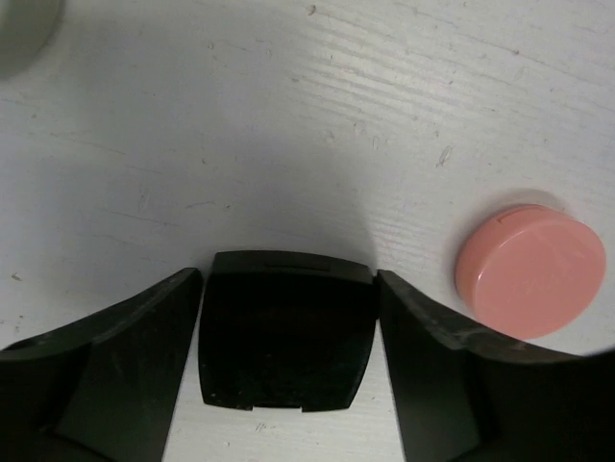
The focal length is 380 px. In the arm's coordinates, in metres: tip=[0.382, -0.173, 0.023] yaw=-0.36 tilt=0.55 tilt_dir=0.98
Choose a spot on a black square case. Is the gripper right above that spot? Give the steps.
Black square case: pixel (286, 337)
Spot straight below the gripper: (286, 277)
Offset right in the picture ~ -0.002 m
Offset up in the picture ~ -0.015 m
Picture right, in the arm's axes = (cos(yaw), sin(yaw)) = (cos(-0.36), sin(-0.36)) = (0.936, -0.352)
Picture up, in the arm's axes = (-sin(yaw), cos(yaw)) = (0.352, 0.936)
Move = offset right * picture right + offset up * picture up = -0.002 * (0.936, -0.352) + (-0.015) * (0.352, 0.936) = (-0.007, -0.013) m
New position = tip + move = (0.382, -0.173) + (-0.007, -0.013) = (0.375, -0.186) m
Distance to move = sqrt((-0.007)**2 + (-0.013)**2) = 0.015 m
Lined up (within 0.02 m)? 0.015 < 0.02, so yes
